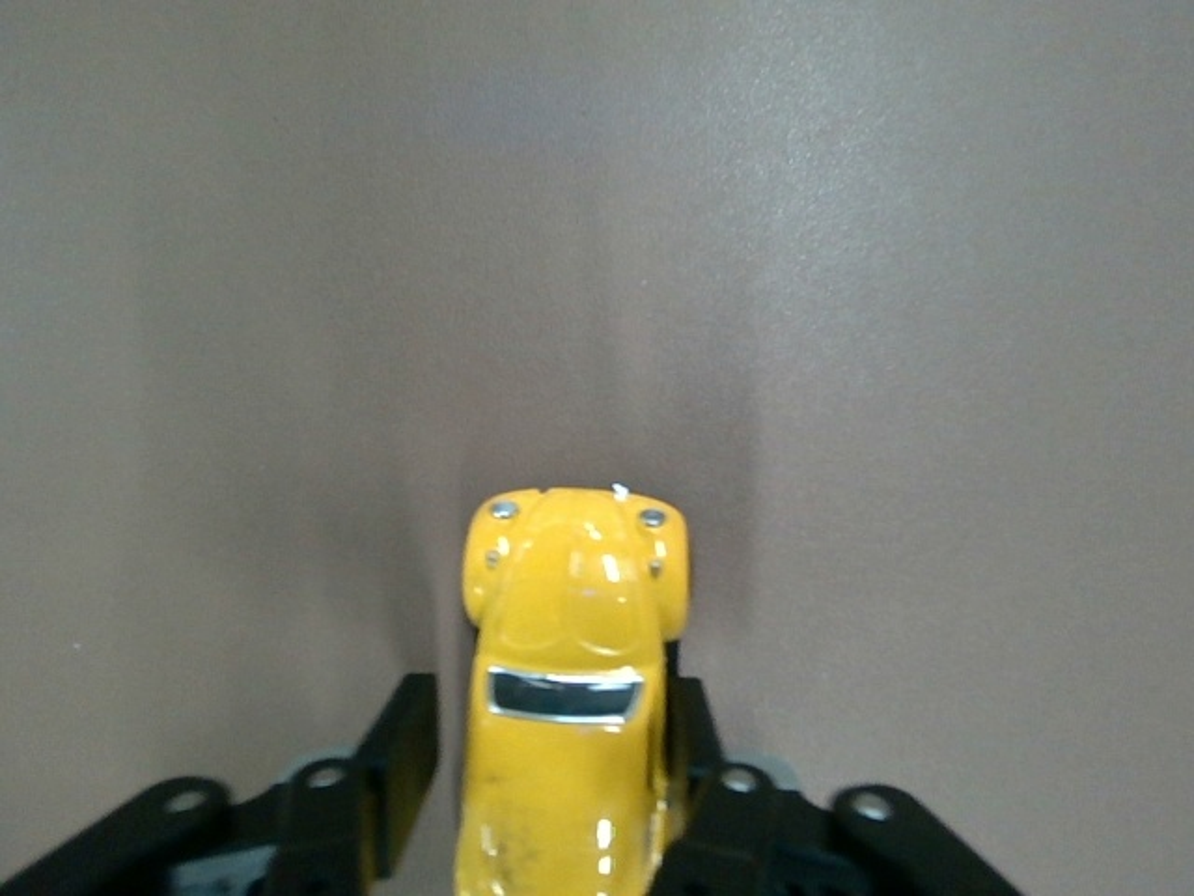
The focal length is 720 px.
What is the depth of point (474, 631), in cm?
16.3
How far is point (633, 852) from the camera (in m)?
0.129
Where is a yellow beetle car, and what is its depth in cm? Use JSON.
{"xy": [573, 570], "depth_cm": 13.4}
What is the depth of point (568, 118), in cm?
15.8
